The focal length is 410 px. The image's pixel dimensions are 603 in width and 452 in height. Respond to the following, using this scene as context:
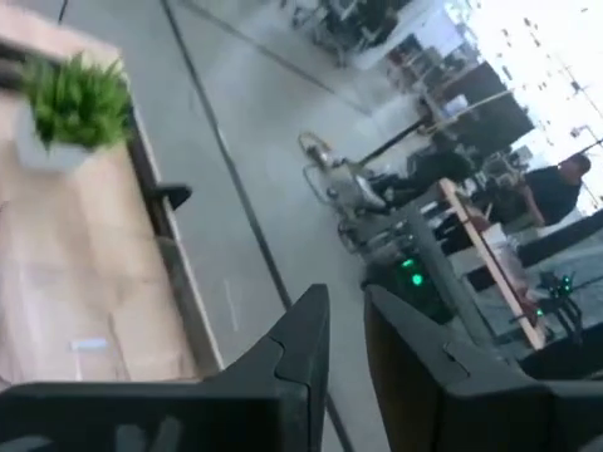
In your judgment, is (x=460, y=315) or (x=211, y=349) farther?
(x=460, y=315)

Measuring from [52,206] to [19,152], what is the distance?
0.07 meters

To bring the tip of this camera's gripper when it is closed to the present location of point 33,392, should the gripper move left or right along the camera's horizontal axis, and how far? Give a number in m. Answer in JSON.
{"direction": "left", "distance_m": 0.036}

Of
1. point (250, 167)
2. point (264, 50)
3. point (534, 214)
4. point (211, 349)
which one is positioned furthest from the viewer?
point (264, 50)

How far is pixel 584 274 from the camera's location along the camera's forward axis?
8.915 ft

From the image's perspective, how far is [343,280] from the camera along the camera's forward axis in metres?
2.81

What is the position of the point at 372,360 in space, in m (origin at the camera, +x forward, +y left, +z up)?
(0.094, -0.017, -0.031)

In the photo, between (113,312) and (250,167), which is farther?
(250,167)

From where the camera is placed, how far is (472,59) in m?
3.33

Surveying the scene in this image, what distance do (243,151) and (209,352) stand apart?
7.254 feet

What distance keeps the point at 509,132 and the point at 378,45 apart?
1.59 meters

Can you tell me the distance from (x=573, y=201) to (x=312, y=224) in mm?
1834

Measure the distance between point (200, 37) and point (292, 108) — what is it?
991mm

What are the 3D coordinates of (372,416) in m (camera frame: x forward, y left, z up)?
(2.285, -0.401, -1.075)

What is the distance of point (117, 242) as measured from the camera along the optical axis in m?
0.54

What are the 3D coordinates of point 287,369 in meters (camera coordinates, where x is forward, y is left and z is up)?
(0.062, 0.002, -0.022)

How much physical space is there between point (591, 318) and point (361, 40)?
10.269ft

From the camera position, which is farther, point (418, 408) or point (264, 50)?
point (264, 50)

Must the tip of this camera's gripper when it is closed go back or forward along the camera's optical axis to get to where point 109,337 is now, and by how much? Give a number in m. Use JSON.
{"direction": "forward", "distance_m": 0.358}

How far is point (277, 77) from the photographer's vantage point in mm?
3712

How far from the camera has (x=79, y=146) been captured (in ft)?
1.56

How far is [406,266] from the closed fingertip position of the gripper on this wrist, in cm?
280.9

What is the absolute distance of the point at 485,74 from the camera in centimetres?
320.8

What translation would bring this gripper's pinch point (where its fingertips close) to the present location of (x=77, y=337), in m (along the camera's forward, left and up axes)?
(0.331, 0.254, -0.101)

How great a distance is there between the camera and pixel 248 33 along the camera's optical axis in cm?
368.3

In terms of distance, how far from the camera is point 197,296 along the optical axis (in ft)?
1.86

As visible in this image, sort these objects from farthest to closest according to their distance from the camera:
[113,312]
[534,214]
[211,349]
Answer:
[534,214] → [211,349] → [113,312]
